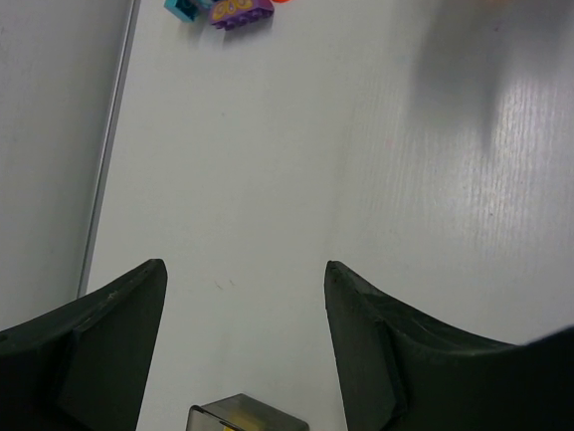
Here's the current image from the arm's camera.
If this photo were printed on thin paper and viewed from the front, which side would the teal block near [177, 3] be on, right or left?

left

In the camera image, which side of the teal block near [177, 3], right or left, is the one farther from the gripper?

left

